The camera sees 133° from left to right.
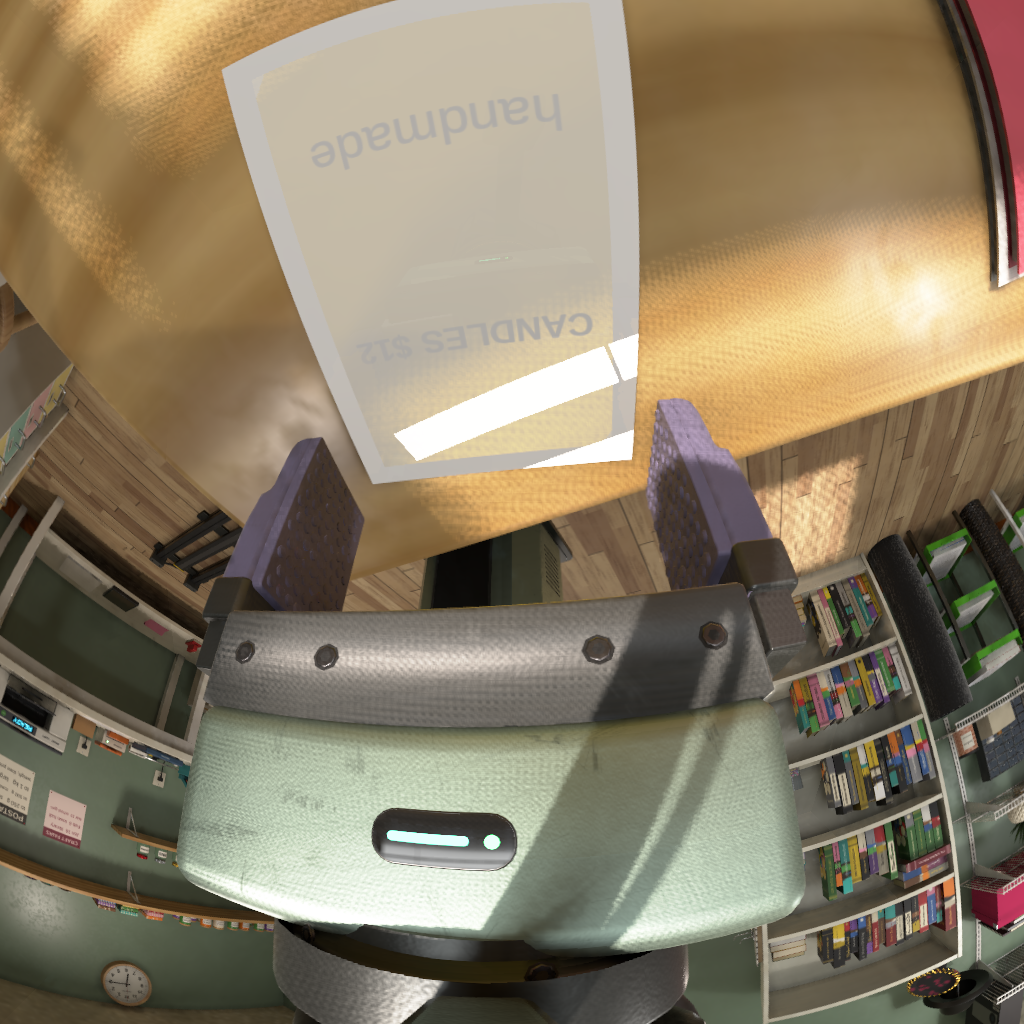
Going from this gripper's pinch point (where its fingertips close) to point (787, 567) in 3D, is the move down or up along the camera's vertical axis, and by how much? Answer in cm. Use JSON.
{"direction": "down", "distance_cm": 2.4}

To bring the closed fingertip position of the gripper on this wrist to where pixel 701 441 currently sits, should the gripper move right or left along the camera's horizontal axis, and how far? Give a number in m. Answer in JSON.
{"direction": "right", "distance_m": 0.051}

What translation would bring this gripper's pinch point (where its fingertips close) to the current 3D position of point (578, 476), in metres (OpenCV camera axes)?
(0.029, 0.002, 0.021)

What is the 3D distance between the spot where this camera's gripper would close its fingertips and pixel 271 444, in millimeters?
79

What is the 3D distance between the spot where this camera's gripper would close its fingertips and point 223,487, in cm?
11.4

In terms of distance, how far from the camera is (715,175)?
2.98 inches

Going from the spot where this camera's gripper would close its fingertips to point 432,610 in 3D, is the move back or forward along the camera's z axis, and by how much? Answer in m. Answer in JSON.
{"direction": "back", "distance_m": 0.061}

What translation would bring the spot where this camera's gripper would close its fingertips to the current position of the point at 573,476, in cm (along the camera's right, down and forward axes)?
(2.7, 0.2, 2.1)

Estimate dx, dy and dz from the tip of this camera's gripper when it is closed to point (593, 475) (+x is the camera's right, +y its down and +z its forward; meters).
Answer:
(0.034, 0.001, 0.020)

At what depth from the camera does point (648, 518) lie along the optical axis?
4.354 ft

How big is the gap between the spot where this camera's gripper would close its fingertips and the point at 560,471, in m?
0.03

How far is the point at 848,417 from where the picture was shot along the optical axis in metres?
0.13

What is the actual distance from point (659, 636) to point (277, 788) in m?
0.06

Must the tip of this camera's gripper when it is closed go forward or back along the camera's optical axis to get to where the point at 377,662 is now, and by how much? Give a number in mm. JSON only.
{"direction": "back", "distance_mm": 66}

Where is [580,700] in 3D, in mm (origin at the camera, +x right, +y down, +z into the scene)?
(9, 26, 57)

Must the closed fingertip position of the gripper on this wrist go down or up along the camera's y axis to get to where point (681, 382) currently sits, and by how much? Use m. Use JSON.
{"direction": "up", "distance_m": 0.025}

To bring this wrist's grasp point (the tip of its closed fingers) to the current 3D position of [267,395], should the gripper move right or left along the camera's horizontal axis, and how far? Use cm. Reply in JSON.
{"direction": "left", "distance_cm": 7.2}

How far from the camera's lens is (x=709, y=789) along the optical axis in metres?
0.04

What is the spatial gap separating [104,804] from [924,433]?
391.4 centimetres

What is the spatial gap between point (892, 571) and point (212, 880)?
209.2cm
